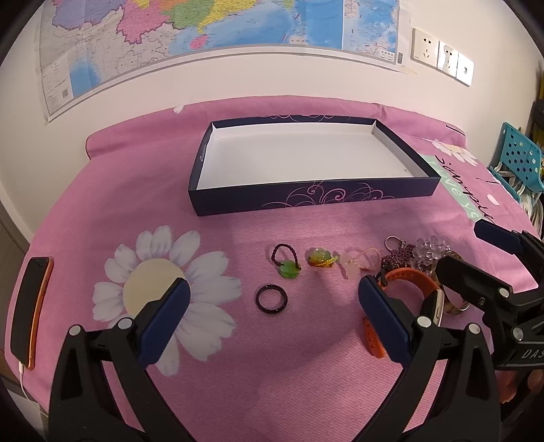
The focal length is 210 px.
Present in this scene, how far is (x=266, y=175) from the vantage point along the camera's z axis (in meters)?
0.242

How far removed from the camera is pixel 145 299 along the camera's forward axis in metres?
0.136

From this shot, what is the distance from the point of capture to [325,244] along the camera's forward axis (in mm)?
176

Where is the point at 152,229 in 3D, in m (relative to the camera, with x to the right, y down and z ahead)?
(-0.123, 0.010, 0.186)

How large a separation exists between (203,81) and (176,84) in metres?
0.057

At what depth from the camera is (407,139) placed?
0.339 metres

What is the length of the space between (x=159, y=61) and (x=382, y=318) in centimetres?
49.8

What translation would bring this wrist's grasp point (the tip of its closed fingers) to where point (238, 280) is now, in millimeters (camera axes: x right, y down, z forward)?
(-26, 12, 22)

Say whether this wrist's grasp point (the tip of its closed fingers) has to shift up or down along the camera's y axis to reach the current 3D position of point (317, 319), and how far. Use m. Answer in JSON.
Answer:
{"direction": "down", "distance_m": 0.034}

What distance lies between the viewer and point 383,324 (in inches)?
2.94

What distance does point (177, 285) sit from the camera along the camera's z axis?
95 mm

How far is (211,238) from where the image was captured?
180 millimetres

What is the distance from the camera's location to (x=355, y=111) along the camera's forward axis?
37.8 centimetres

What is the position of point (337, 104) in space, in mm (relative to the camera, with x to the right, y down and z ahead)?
(132, -239, 372)

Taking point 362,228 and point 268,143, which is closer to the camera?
point 362,228

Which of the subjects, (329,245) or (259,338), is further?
(329,245)

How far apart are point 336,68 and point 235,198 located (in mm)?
360

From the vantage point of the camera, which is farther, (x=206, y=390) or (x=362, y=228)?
(x=362, y=228)

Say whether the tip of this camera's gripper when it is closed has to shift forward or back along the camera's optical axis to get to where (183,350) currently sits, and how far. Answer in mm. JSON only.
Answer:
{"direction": "back", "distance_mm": 19}

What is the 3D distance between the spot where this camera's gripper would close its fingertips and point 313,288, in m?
0.038

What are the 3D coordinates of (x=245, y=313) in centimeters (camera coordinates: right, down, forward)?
(-2.0, 6.5, 13.4)

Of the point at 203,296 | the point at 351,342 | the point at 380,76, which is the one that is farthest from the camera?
the point at 380,76

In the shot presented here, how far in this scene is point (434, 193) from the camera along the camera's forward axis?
0.229m

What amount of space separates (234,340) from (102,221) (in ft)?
0.700

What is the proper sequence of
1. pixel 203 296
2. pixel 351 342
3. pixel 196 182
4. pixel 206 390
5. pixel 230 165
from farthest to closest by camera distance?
pixel 230 165 → pixel 196 182 → pixel 203 296 → pixel 351 342 → pixel 206 390

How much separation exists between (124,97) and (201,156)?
32.6 cm

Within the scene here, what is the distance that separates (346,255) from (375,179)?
8.5 centimetres
